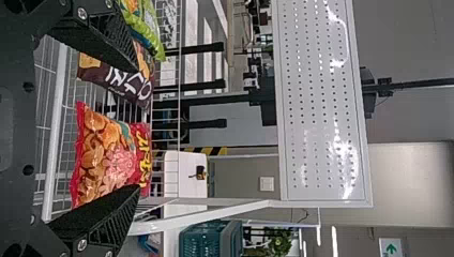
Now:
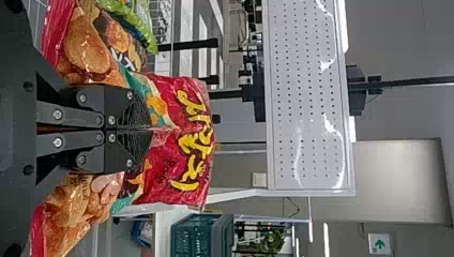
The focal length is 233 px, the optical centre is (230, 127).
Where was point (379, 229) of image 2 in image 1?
[390, 234]
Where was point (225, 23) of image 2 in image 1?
[229, 25]
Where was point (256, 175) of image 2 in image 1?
[263, 179]
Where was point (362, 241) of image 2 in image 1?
[373, 245]
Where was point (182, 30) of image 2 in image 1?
[187, 35]
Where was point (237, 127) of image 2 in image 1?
[243, 131]
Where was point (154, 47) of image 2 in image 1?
[162, 55]
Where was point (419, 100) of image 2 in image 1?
[430, 101]
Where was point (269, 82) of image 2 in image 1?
[280, 87]
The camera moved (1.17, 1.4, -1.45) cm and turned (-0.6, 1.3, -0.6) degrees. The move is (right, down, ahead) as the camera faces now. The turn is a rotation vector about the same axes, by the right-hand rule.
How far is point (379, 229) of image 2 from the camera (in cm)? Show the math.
In image 1: (390, 234)
Lens distortion: small
Without the rotation = (390, 234) rotated by (0.6, -1.3, 0.6) degrees = (381, 231)
Shift in x = 381 − 379 = 2 px, too small to triangulate
Estimated depth ≈ 265.9 cm
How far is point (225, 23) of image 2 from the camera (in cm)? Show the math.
In image 1: (229, 25)
Lens distortion: small
Without the rotation = (229, 25) rotated by (0.6, -1.3, 0.6) degrees = (225, 22)
Shift in y = 22 − 23 = -1 px, too small to triangulate
Estimated depth ≈ 686.2 cm
